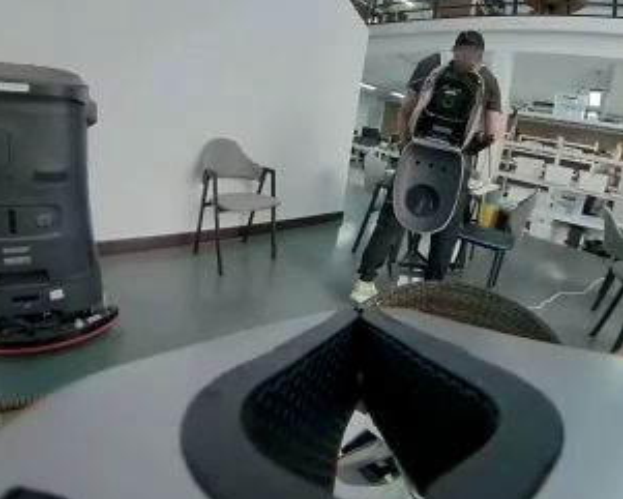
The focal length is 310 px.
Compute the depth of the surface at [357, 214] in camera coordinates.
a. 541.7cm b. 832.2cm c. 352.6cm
c.
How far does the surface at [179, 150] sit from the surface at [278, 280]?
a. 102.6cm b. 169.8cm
a.
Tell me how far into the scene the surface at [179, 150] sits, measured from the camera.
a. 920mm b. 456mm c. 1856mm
c.
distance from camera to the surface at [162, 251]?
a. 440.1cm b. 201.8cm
b.
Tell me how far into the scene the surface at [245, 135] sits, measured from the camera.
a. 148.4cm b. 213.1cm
b.
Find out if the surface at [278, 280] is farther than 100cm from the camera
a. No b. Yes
b.
